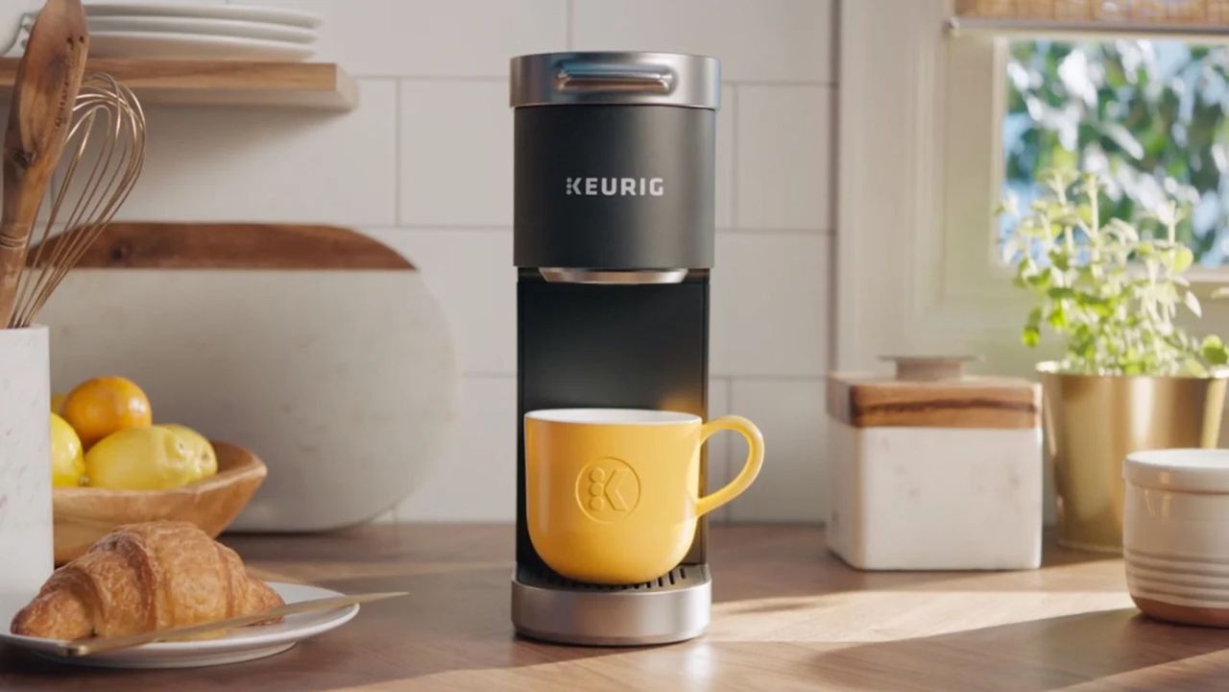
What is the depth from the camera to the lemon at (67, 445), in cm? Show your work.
Edge pixels: (57, 413), (59, 488)
Real span across the line of sight ≈ 5.3 cm
Span in the image = √((59 − 57)² + (488 − 413)²) = 75 px
Focal length ≈ 1430 px
Distance from the camera = focal length × real span / span in the image = 1430 × 5.3 / 75 = 101.1 cm
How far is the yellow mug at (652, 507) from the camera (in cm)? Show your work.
Edge pixels: (524, 468), (762, 468)
Real span across the line of sight ≈ 13.2 cm
Span in the image = 762 − 524 = 238 px
Distance from the camera = focal length × real span / span in the image = 1430 × 13.2 / 238 = 79.3 cm
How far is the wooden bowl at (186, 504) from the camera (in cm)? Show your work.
Edge pixels: (52, 538), (267, 474)
Real span across the line of sight ≈ 15.4 cm
Span in the image = √((267 − 52)² + (538 − 474)²) = 224 px
Distance from the camera = focal length × real span / span in the image = 1430 × 15.4 / 224 = 98.3 cm
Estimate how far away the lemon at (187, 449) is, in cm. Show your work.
Edge pixels: (171, 423), (203, 479)
Real span across the line of sight ≈ 4.8 cm
Span in the image = √((203 − 171)² + (479 − 423)²) = 64 px
Distance from the camera = focal length × real span / span in the image = 1430 × 4.8 / 64 = 107.2 cm
